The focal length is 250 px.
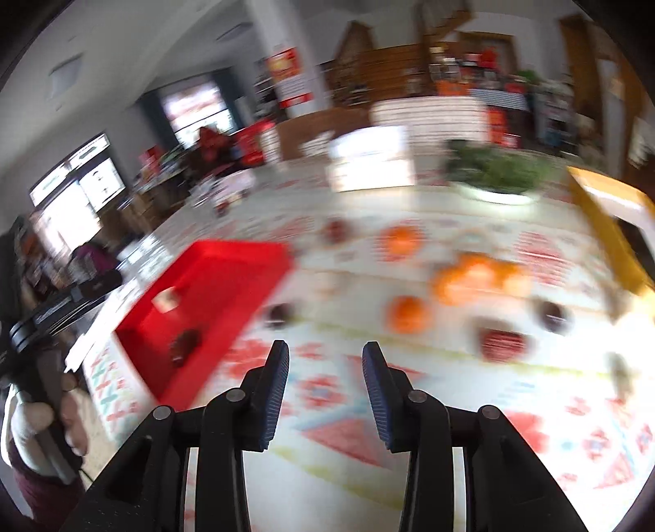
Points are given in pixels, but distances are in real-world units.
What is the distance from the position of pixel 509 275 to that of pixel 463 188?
211 mm

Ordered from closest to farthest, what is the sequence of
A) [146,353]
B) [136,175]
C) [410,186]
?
1. [146,353]
2. [410,186]
3. [136,175]

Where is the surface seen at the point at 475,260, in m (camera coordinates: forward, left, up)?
(0.204, -0.142, 0.020)

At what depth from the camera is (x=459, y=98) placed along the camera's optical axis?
0.598 m

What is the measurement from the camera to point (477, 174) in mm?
310

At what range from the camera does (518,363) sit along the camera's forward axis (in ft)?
0.492

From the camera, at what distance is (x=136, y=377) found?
261 mm

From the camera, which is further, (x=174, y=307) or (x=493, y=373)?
(x=174, y=307)

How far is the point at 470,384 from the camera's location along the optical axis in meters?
0.157

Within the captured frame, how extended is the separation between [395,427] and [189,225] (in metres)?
0.732

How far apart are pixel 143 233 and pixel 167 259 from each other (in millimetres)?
4447

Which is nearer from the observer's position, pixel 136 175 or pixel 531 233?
pixel 531 233

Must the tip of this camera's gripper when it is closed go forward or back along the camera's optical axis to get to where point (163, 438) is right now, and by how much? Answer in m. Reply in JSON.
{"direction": "back", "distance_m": 0.080}

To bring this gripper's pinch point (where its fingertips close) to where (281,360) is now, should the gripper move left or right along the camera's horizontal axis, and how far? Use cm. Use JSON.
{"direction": "left", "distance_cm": 1.8}

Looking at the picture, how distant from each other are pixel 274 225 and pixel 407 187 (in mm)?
247

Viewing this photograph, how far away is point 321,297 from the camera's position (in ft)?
0.896

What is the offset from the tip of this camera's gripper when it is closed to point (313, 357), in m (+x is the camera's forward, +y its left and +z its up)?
(0.091, 0.010, -0.031)

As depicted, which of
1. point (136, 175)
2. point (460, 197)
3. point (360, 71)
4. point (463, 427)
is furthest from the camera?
point (136, 175)

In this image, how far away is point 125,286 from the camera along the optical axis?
0.505 m

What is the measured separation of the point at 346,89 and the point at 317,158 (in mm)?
3341

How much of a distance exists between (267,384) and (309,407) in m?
0.123

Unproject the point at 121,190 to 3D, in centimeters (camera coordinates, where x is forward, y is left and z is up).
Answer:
(353.1, 400.9, 183.7)

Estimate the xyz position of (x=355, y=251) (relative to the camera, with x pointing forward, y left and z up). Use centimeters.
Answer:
(31.5, -4.0, 3.9)

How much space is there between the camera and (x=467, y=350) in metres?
0.177

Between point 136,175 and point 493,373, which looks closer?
point 493,373

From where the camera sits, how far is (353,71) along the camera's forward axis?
116.29 inches

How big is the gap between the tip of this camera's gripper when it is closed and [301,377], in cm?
9.4
